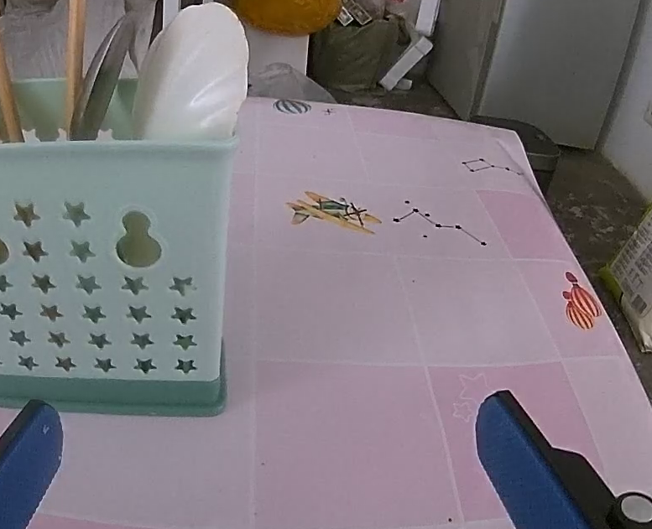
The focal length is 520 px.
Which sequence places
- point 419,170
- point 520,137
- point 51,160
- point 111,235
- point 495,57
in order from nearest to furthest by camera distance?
point 51,160
point 111,235
point 419,170
point 520,137
point 495,57

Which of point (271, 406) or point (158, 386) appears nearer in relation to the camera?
point (158, 386)

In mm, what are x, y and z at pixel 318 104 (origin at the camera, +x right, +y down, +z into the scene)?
(-6, -179, 558)

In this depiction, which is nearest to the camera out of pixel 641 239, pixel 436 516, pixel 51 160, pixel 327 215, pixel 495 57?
pixel 51 160

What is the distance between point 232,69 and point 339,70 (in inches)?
72.99

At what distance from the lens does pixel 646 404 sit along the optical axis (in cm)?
28.6

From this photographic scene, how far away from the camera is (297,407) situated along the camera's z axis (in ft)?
0.840

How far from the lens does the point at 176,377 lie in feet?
0.721

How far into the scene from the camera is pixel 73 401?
220 millimetres

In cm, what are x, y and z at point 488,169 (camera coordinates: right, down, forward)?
(16.7, -9.5, 50.2)

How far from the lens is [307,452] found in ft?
0.777

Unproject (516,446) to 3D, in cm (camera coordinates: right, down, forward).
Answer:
(3.6, 3.4, 8.8)

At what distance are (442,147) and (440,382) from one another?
311 millimetres

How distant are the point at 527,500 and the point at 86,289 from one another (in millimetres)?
164

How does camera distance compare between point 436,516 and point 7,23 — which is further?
point 7,23

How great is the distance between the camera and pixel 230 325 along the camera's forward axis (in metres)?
0.291

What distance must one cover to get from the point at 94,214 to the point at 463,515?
20.8 cm

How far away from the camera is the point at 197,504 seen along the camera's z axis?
0.204 m

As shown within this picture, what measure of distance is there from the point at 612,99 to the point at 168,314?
7.096ft

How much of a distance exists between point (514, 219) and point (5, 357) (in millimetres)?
400

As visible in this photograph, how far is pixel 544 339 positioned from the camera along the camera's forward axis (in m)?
0.322

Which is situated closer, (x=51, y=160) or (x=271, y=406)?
(x=51, y=160)

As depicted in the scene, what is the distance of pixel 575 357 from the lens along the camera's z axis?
12.31 inches
